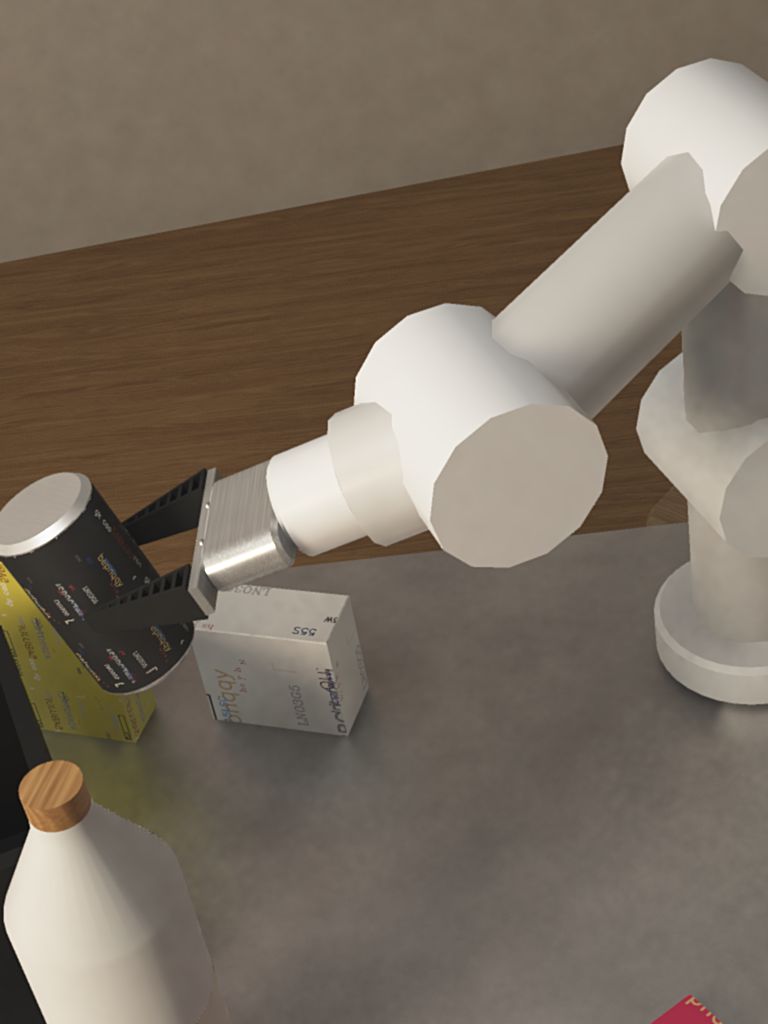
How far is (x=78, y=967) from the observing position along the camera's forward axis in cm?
85.4

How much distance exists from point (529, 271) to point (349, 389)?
437 millimetres

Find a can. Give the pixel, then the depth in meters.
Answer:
(84, 576), 1.002 meters

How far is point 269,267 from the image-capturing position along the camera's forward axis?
339.1 cm

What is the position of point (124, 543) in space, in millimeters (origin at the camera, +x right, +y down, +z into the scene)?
(-145, 18, 1021)

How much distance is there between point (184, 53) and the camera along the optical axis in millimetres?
3333

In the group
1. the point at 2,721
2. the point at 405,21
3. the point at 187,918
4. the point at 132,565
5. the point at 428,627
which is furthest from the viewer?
the point at 405,21

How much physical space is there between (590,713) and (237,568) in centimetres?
36.7

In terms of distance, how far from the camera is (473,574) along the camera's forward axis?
1381mm

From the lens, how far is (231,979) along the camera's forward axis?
112.3 centimetres

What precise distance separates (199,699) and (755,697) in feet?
1.29

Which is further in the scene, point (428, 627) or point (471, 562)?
point (428, 627)

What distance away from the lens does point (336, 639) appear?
1230 mm

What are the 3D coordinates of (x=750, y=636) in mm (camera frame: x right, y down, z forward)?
(247, 84, 1230)

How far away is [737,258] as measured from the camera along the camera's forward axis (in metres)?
1.01

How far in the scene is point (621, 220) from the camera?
998 millimetres

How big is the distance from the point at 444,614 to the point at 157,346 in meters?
1.97

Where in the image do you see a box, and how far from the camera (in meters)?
(282, 659), 1.236 meters

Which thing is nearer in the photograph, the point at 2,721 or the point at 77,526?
the point at 77,526
